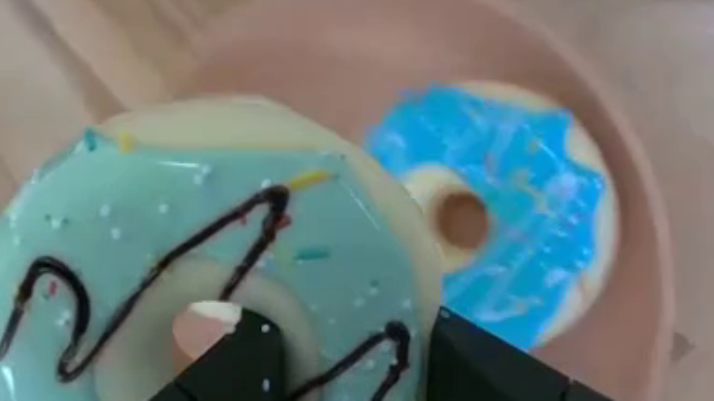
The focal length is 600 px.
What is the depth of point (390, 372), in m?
0.098
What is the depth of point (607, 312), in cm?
18.1
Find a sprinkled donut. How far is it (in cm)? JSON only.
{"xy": [483, 147], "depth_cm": 16.8}
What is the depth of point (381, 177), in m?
0.099
